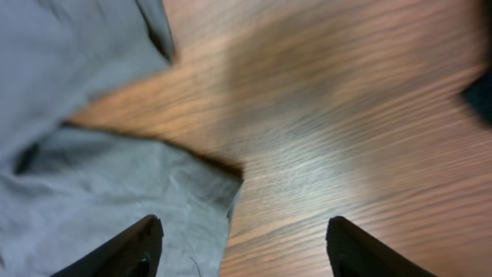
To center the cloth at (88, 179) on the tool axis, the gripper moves 14.7 cm left and 6.1 cm down.
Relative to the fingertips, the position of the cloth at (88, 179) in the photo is higher.
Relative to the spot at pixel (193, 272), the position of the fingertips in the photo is higher.
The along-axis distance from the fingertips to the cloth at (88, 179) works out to 12.2 cm.
